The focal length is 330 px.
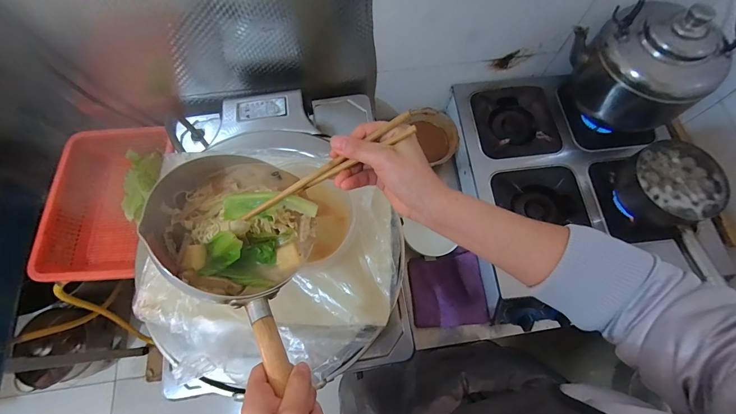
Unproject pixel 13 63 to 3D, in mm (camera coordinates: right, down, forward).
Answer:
(-952, -385, 877)

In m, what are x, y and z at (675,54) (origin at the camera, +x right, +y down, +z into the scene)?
(0.533, -0.264, 0.567)

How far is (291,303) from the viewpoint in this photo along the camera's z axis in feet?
1.590

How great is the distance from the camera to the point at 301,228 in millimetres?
399

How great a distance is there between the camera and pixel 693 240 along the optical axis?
0.576m

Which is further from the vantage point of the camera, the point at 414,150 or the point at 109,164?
the point at 109,164

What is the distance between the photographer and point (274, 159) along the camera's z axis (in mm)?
558

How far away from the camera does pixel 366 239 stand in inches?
19.55

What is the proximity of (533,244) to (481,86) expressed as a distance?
1.992ft

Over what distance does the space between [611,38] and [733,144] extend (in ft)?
1.089

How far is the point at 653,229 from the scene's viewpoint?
626 mm

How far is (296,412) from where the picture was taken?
26.0cm

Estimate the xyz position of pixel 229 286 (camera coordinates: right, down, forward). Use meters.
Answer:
(-0.154, 0.089, 0.364)

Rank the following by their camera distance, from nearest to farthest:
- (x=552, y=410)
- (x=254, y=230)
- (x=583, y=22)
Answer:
(x=552, y=410)
(x=254, y=230)
(x=583, y=22)

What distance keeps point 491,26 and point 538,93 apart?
186mm

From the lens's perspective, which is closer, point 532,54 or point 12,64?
point 532,54

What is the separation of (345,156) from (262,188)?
147 mm

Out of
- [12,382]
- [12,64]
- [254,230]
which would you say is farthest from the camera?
[12,382]

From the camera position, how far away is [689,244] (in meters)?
0.578

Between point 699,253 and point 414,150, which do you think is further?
point 699,253

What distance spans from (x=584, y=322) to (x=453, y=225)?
0.161m

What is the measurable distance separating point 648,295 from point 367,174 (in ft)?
0.910

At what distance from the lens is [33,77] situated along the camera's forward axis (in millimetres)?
912
